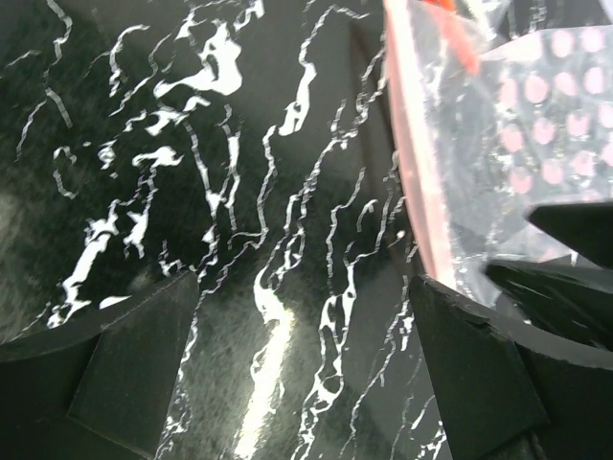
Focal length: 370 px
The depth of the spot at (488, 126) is 36 cm.
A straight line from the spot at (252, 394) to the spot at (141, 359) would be 14 cm long.
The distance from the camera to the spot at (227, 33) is 21 cm.
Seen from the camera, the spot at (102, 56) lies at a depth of 18 cm.
